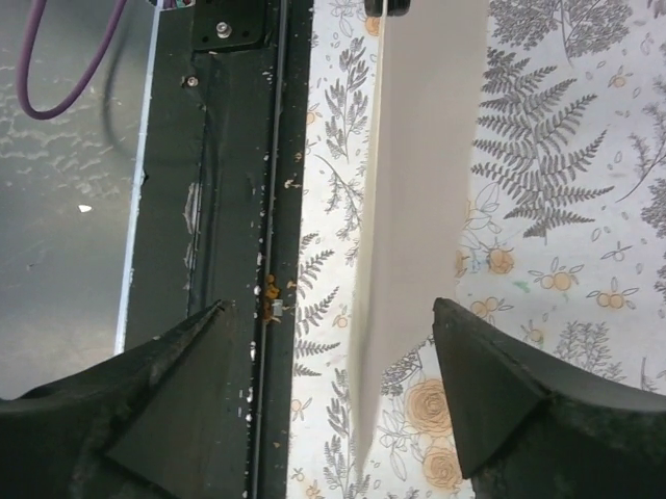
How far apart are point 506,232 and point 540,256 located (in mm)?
29

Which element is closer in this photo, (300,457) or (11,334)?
(300,457)

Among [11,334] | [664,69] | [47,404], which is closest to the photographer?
[47,404]

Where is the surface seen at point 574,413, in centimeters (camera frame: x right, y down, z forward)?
(3.4, 2.3, 6.2)

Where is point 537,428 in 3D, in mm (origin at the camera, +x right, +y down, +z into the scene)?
(34, 30, 74)

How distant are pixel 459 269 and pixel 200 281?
211 mm

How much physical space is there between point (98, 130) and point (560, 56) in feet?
1.35

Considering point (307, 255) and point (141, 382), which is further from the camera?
point (307, 255)

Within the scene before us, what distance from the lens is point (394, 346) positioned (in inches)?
13.18

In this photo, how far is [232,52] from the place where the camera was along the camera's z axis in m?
0.41

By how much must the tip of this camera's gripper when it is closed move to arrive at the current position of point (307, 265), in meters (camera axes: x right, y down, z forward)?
(-0.020, -0.007, 0.213)

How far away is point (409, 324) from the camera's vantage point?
0.34 meters

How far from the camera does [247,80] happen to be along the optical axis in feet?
1.32

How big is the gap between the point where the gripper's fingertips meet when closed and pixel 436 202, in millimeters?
218

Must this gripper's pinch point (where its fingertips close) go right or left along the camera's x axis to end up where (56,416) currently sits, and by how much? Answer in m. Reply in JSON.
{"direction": "left", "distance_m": 0.036}

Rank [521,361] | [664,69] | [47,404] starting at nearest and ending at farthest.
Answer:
1. [47,404]
2. [521,361]
3. [664,69]

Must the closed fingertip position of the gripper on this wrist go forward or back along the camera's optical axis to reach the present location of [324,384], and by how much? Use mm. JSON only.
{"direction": "forward", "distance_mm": 193}

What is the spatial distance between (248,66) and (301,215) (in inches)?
5.87

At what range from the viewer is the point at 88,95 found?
44.2 cm

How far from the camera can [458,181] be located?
0.34 metres

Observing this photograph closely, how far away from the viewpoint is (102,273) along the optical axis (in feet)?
1.31

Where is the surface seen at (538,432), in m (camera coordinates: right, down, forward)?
(0.034, 0.031, 0.074)

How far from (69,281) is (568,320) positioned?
417 mm

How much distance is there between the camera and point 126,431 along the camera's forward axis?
7.6 centimetres

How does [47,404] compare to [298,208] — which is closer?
[47,404]

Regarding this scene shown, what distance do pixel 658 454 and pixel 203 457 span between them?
103 millimetres

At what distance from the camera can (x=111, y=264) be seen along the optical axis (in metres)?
0.40
